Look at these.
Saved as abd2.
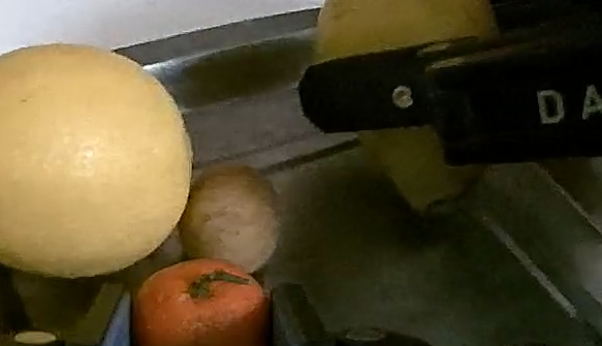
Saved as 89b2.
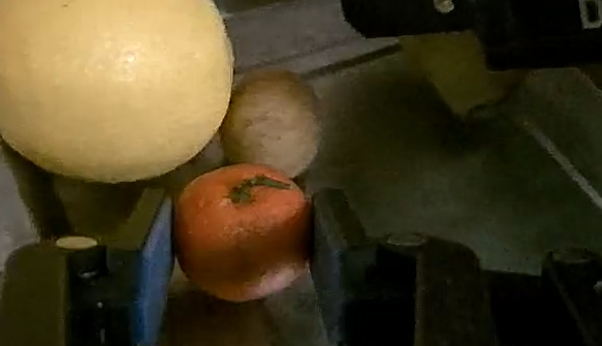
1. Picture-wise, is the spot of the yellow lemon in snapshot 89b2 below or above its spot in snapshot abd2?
Above.
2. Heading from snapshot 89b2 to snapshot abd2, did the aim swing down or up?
Up.
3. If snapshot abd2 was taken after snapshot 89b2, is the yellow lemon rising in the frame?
No.
